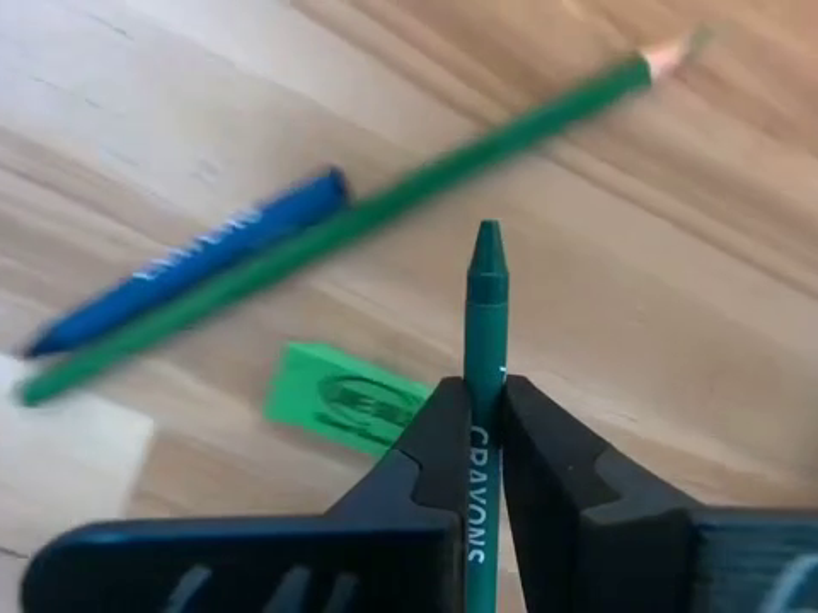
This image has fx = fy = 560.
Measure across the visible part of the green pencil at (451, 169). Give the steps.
Actual size ≈ 17.6 cm
Endpoints: (21, 396), (694, 42)
Apparent size = sqrt((694 - 21)^2 + (396 - 42)^2) = 760 px
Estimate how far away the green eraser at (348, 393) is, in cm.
13.8
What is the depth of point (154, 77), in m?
0.117
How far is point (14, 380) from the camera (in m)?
0.137
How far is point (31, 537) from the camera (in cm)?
14.9
